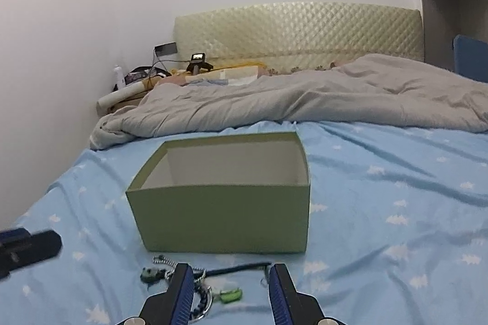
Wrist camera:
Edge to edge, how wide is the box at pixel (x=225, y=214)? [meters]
0.232 m.
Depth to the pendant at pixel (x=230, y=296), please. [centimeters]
31.2 cm.
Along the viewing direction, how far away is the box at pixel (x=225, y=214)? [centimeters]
35.4 cm.
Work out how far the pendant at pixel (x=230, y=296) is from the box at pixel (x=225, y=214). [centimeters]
10.2 cm.
